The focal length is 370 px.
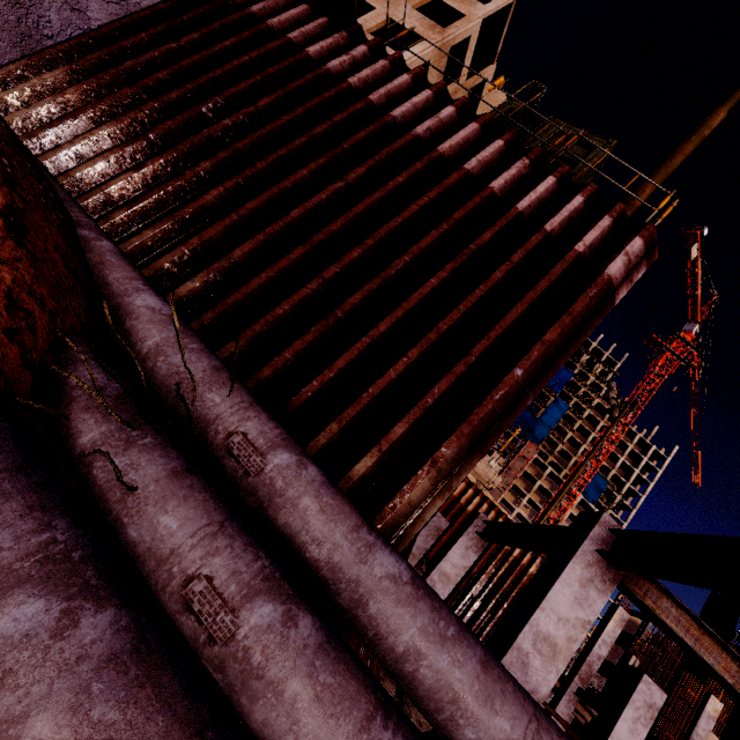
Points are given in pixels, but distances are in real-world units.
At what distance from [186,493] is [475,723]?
256 cm

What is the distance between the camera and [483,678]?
2703 mm

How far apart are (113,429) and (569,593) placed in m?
5.44

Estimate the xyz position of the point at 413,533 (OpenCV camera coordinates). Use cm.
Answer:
(46, 174, 394)

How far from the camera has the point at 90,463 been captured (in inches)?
97.7

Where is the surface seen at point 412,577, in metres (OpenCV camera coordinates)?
(0.34, 1.68, 2.99)

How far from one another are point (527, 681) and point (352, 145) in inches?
293

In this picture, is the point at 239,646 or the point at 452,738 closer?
the point at 239,646

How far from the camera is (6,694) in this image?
1250mm

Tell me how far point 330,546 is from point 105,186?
5.41 m

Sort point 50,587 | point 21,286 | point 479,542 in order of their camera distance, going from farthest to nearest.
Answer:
point 479,542, point 21,286, point 50,587

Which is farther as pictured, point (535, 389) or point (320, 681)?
point (535, 389)

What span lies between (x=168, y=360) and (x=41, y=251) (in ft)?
4.11

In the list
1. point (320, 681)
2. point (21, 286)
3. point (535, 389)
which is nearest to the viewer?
point (320, 681)

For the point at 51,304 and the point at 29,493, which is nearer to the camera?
the point at 29,493

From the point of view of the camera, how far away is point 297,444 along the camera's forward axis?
3.40 meters

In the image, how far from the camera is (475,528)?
31.6 ft

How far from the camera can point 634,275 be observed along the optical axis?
5.25m

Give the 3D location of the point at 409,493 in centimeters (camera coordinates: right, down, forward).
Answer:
(41, 126, 378)

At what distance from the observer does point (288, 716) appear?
6.77 ft

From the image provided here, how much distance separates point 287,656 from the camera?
218cm

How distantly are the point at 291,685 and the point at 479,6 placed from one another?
34043mm

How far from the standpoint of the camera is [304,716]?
2064 mm
